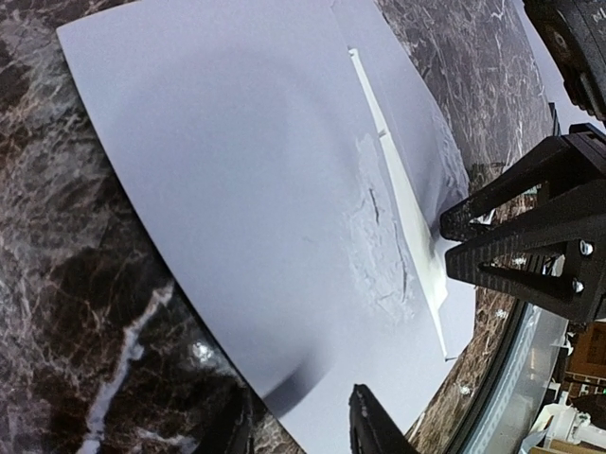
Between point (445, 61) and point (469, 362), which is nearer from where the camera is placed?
point (445, 61)

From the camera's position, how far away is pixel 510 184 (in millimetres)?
131

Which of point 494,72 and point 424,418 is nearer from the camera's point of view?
point 424,418

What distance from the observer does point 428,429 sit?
17.0 cm

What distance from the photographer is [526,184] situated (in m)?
0.128

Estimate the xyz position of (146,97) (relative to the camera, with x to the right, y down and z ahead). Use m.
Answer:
(-0.038, -0.034, 0.074)

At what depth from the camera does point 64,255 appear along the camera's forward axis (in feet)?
0.213

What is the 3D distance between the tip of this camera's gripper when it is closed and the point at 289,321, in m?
0.026

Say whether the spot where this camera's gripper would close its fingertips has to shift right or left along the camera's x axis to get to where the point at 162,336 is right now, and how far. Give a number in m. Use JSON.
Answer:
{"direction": "left", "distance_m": 0.038}

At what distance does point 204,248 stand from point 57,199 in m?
0.041

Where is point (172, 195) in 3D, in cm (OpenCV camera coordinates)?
(-3.1, -0.8, 7.9)

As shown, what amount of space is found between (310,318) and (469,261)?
0.248 ft

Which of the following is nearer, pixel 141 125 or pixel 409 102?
pixel 141 125

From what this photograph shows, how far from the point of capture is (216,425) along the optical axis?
6.9cm

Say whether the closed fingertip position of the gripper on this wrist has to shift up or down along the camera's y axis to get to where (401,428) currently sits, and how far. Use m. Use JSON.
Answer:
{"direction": "down", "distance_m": 0.055}

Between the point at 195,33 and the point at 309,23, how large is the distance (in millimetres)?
45

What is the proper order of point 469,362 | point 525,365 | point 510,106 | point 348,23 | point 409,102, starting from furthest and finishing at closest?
point 525,365
point 510,106
point 469,362
point 409,102
point 348,23

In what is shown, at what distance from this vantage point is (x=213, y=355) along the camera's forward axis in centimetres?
8.8

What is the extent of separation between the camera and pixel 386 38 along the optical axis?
13.1 cm

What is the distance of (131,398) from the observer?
0.073 meters

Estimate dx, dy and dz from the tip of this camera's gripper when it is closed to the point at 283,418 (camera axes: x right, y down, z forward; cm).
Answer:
(-0.6, 1.3, 0.9)

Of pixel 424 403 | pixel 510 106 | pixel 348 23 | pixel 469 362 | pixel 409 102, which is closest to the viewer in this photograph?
pixel 348 23

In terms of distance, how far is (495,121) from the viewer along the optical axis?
218 mm

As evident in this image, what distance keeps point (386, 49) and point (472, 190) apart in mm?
106

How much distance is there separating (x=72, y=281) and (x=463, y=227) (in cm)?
16.3

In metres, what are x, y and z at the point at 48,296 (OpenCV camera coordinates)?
(-0.060, 0.017, 0.062)

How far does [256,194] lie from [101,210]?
4.3 centimetres
